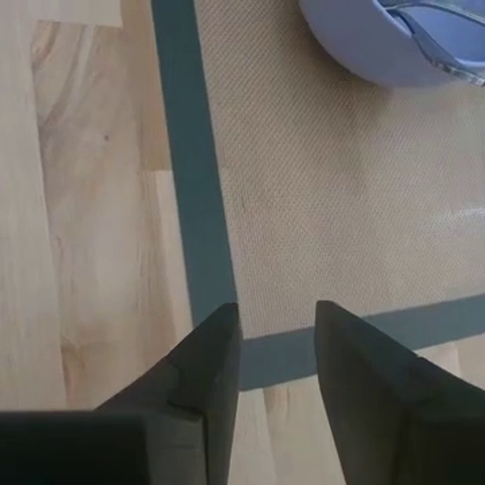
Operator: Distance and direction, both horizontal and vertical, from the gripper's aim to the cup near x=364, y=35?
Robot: right 5.1 centimeters, up 7.7 centimeters
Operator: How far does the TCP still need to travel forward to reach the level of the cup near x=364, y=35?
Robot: 14.3 centimeters
